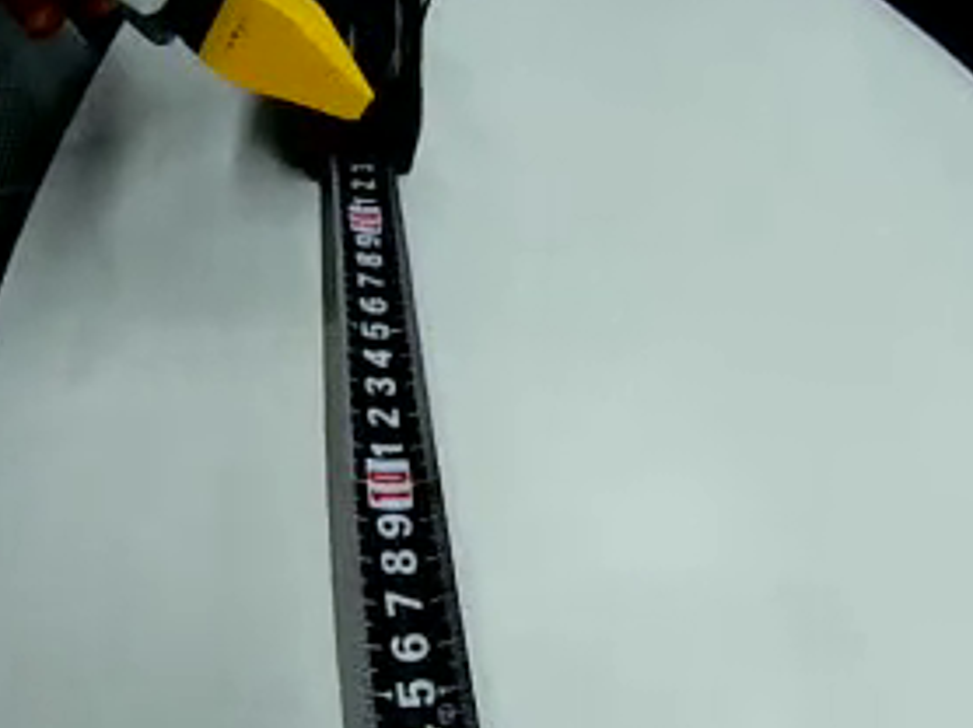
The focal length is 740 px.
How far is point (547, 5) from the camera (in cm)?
33.2
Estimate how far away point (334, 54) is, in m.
0.18
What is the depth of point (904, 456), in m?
0.20
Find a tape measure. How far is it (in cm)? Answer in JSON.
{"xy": [404, 663], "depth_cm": 14.6}
